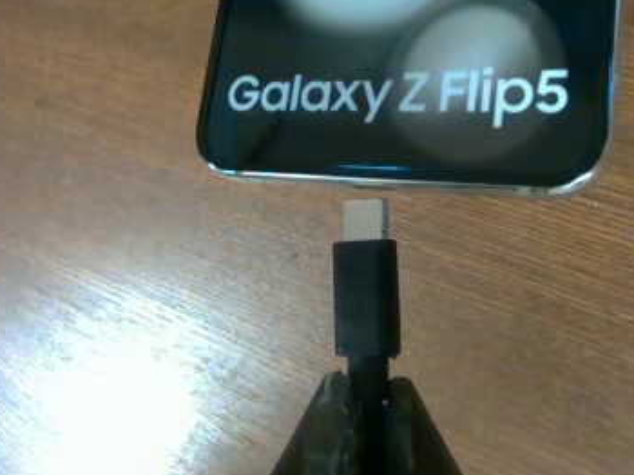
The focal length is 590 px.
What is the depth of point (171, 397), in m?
0.269
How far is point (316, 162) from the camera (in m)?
0.098
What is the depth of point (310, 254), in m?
0.251
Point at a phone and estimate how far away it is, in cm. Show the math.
Position in the image: (412, 60)
Opposite edges: (220, 9), (617, 31)
Apparent size = sqrt((617 - 220)^2 + (31 - 9)^2) = 398 px
True size: about 6.9 cm
Distance = focal length * true size / apparent size = 590 * 6.9 / 398 = 10.2 cm
